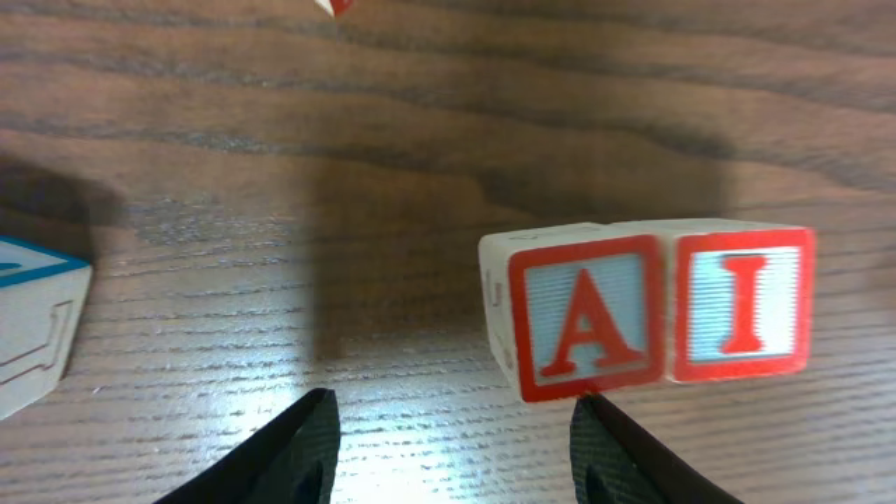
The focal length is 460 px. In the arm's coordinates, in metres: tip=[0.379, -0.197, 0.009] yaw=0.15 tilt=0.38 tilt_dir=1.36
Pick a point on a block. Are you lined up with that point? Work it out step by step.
Block: pixel (45, 279)
Where the gripper would land: (437, 379)
Gap right in the image ≈ -0.076 m
Gap up in the image ≈ 0.030 m
Image right, in the arm's axes = (cos(yaw), sin(yaw)) = (cos(0.15), sin(0.15)) = (0.989, 0.149)
Image up, in the arm's axes = (-sin(yaw), cos(yaw)) = (-0.149, 0.989)
Move = gap right · image right + gap up · image up = -0.076 · (0.989, 0.149) + 0.030 · (-0.149, 0.989) = (-0.080, 0.018) m
Target = tip + move = (0.379, -0.197) + (-0.080, 0.018) = (0.299, -0.179) m
Distance to move = √((-0.080)² + 0.018²) = 0.082 m
Lined up (within 0.02 m)? 0.082 ≥ 0.02, so no
